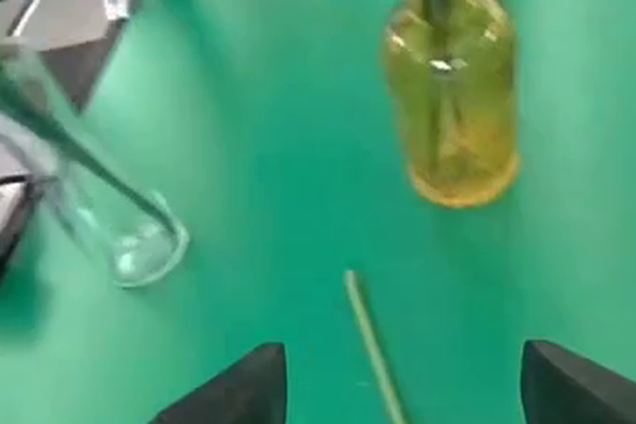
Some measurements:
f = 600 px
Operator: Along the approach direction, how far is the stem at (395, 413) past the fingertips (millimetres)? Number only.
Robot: 139
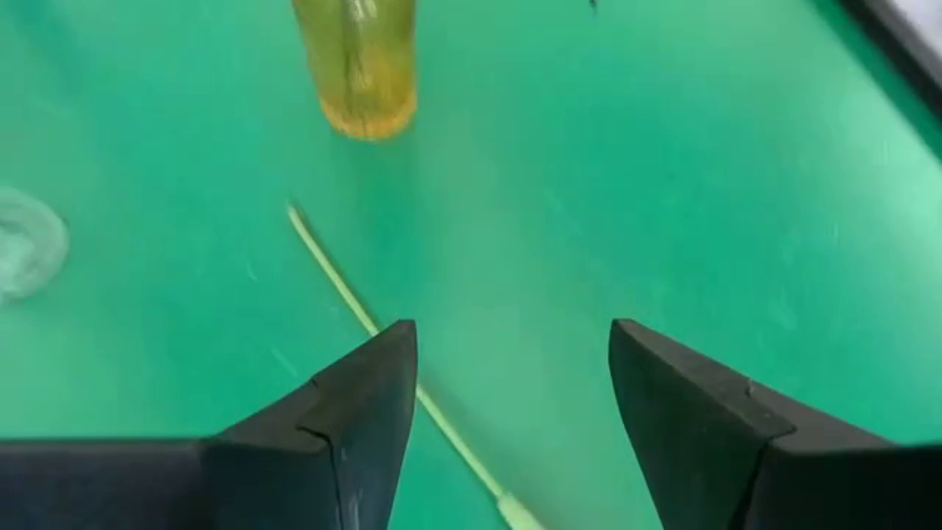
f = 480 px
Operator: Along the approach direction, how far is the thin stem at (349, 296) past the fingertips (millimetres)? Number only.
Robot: 148
